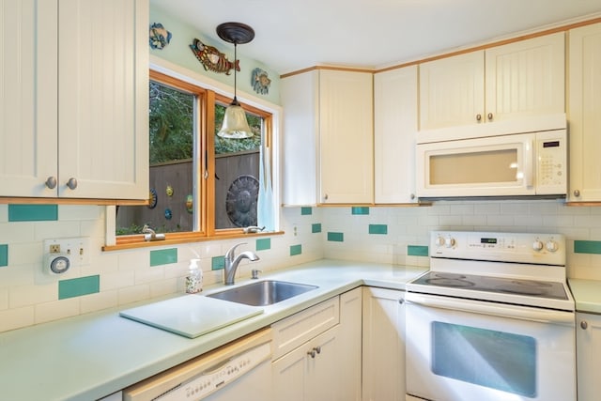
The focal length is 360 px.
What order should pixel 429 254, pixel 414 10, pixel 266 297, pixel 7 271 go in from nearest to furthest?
1. pixel 7 271
2. pixel 414 10
3. pixel 266 297
4. pixel 429 254

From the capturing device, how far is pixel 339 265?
8.54 ft

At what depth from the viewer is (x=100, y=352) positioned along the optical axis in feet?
3.51

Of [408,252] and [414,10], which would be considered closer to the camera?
[414,10]

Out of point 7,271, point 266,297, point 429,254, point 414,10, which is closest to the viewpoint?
point 7,271

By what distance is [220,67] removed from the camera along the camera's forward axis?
206 cm

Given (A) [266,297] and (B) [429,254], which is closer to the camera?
(A) [266,297]

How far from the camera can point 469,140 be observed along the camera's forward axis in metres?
2.05

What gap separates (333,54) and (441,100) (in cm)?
72

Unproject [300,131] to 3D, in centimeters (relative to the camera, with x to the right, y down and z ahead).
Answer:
(0, -47, 245)

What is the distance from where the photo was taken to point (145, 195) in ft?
4.38

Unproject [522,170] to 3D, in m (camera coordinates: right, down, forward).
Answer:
(1.17, -0.16, 1.88)

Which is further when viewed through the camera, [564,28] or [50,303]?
[564,28]

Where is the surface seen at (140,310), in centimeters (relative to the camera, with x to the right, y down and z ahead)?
(-64, 44, 144)

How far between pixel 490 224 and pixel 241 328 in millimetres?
1775

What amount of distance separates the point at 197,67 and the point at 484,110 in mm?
1628

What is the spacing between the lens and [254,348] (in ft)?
4.36

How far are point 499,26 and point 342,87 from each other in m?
0.94

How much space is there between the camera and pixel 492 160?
78.7 inches

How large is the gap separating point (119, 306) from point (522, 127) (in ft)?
7.09

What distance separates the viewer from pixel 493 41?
204 centimetres

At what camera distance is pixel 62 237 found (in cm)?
138

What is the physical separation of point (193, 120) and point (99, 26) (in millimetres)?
844
